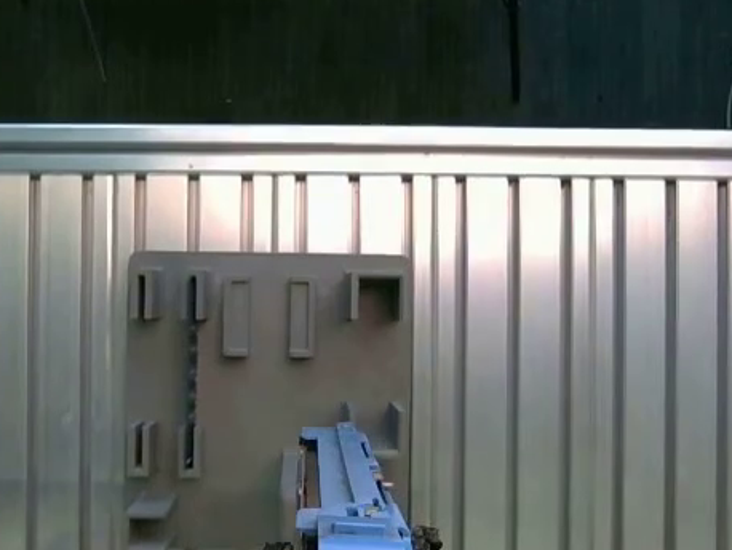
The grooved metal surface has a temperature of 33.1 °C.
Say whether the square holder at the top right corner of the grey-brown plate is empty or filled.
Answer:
Empty
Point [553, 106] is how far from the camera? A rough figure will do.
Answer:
Somewhere near 134 cm.
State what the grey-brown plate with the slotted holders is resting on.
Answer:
It is resting on a grooved, silvery metal surface.
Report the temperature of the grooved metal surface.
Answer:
The grooved metal surface is at 33.1 °C.
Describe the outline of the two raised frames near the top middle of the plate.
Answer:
They are narrow upright rectangles.
